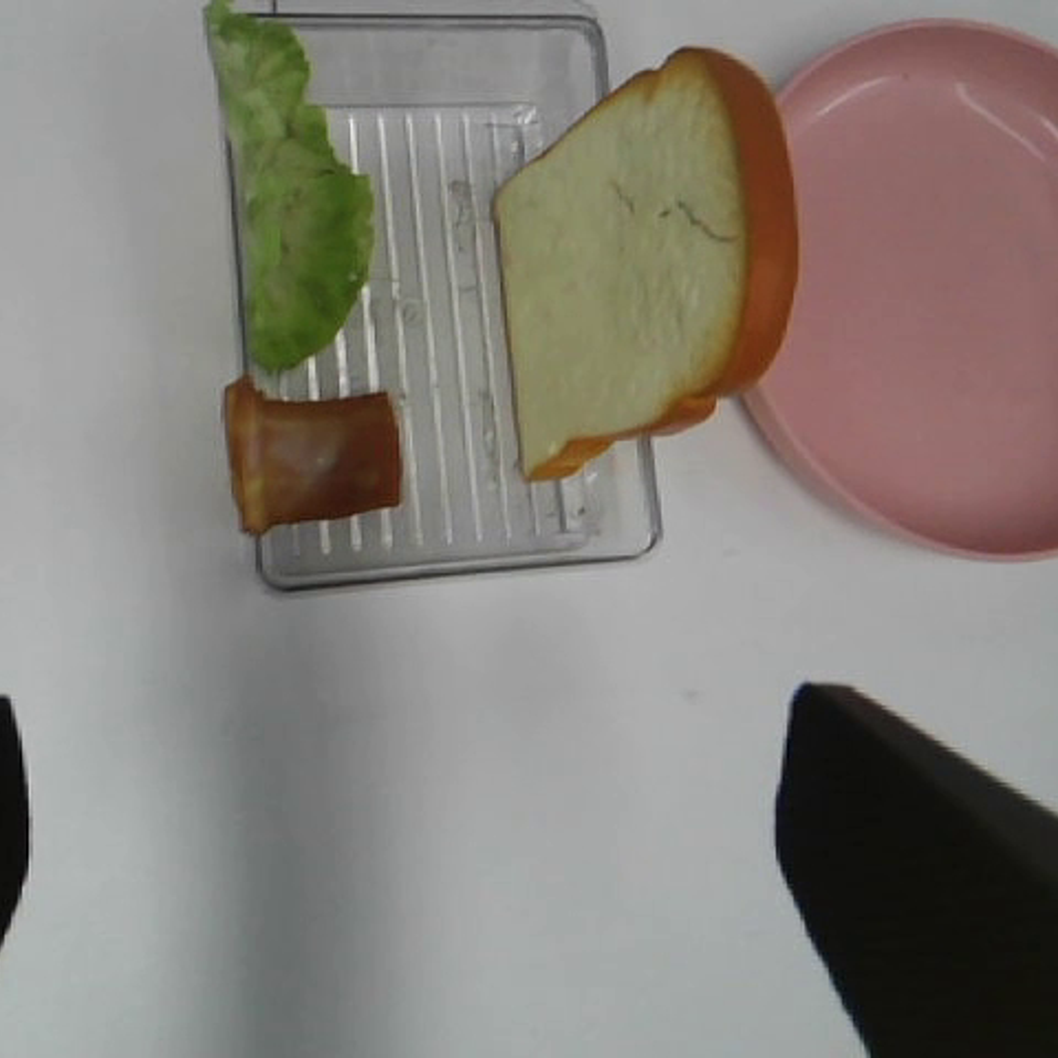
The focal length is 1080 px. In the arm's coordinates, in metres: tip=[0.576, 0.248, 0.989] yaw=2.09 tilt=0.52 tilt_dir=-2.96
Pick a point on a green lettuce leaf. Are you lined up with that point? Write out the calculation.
Green lettuce leaf: pixel (305, 199)
Where the gripper would land: (246, 664)
Offset right in the image ~ 0.016 m
Offset up in the image ~ 0.163 m
Image right, in the arm's axes = (cos(yaw), sin(yaw)) = (cos(2.09), sin(2.09)) = (-0.496, 0.868)
Image up, in the arm's axes = (-sin(yaw), cos(yaw)) = (-0.868, -0.496)
Move = offset right * image right + offset up * image up = 0.016 * (-0.496, 0.868) + 0.163 * (-0.868, -0.496) = (-0.149, -0.067) m
Goal = tip + move = (0.576, 0.248) + (-0.149, -0.067) = (0.427, 0.181) m
Length of the move = sqrt((-0.149)**2 + (-0.067)**2) = 0.163 m
Lined up (within 0.02 m)? 0.163 >= 0.02, so no
